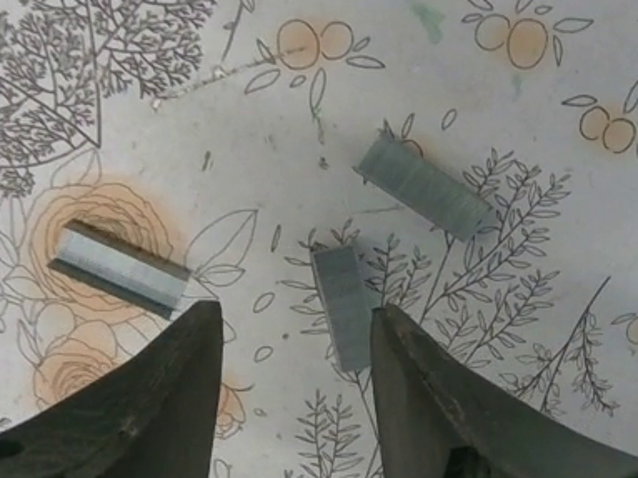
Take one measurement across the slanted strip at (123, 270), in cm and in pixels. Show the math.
Real span ≈ 3.5 cm
Edge pixels: (60, 243), (181, 295)
Apparent span = √((181 - 60)² + (295 - 243)²) = 132 px
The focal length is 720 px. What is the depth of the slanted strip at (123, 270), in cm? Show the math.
Depth = focal length × real span / apparent span = 720 × 3.5 / 132 = 19.1 cm
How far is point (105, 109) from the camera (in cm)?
19.0
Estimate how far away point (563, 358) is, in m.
0.21
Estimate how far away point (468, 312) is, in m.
0.21
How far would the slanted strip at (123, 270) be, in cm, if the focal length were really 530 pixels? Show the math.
Depth = focal length × real span / apparent span = 530 × 3.5 / 132 = 14.1 cm
